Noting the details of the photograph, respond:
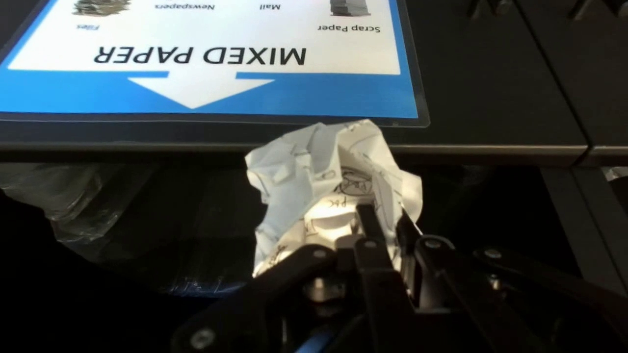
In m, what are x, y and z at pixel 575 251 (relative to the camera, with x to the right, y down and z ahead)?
(0.141, 0.040, 0.194)

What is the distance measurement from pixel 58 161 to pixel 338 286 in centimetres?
20.8

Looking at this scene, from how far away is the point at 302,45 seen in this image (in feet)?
0.854

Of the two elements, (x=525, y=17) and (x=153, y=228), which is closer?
(x=525, y=17)

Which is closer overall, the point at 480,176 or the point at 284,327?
the point at 284,327

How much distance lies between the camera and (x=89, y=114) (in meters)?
0.225

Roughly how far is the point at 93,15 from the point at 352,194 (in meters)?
0.261

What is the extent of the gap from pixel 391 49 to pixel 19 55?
0.868ft

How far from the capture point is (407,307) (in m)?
0.089

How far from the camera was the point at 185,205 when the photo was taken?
54.1cm

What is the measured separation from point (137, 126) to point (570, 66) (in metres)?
0.289

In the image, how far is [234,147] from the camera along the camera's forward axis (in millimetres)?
215

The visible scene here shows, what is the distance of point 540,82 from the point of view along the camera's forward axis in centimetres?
24.0

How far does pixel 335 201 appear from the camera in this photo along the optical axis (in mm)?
161

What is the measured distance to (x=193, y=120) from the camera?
22.3cm

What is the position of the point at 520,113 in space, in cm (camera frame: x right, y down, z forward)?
(12.9, -4.1, 22.6)

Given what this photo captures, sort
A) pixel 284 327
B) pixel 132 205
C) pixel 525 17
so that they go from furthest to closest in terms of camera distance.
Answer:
1. pixel 132 205
2. pixel 525 17
3. pixel 284 327

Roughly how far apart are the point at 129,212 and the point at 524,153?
382 mm

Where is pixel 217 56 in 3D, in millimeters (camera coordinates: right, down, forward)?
(-69, -86, 254)

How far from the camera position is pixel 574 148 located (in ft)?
0.698

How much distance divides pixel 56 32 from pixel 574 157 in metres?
0.368

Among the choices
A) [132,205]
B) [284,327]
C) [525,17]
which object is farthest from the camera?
[132,205]

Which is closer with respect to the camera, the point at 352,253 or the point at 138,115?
the point at 352,253
